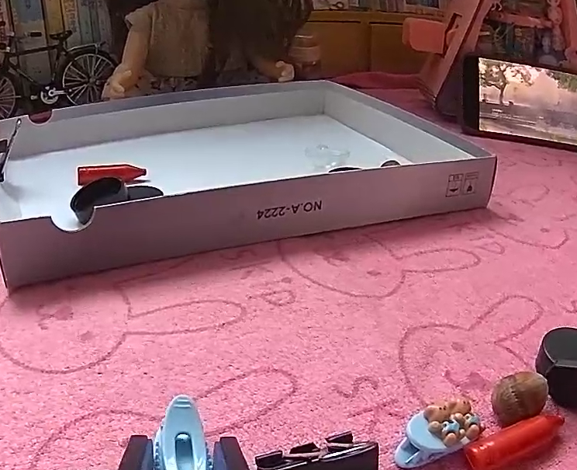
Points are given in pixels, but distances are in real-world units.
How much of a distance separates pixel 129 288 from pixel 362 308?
108mm

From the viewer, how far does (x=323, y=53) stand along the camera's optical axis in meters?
0.679

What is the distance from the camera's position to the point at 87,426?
0.600 ft

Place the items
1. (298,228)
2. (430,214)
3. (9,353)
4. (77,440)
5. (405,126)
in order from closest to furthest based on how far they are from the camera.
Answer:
1. (77,440)
2. (9,353)
3. (298,228)
4. (430,214)
5. (405,126)

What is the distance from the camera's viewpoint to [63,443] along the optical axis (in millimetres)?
174

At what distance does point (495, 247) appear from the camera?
324mm

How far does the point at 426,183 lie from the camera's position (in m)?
0.341

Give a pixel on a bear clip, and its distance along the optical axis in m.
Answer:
(442, 428), 0.176 m

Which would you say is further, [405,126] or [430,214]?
[405,126]

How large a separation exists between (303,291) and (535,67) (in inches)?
16.09

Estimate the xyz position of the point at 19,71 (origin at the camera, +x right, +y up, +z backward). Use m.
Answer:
(-0.276, 0.182, -0.551)

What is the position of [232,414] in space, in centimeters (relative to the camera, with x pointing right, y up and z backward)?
(-1.9, -6.2, -19.4)

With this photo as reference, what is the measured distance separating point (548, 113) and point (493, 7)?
118mm

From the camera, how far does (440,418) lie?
0.178 meters

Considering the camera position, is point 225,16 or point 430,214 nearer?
point 430,214

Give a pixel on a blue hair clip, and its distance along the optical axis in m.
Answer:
(183, 464), 0.141 m

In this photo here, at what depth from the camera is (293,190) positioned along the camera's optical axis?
302 mm

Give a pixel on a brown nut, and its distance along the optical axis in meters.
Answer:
[518,398], 0.192 meters

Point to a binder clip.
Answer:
(319,460)

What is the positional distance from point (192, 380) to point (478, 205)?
241 mm

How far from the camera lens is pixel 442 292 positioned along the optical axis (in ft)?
0.906

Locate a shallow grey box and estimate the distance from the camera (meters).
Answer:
[253,221], 0.299 meters

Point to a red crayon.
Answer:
(119,172)
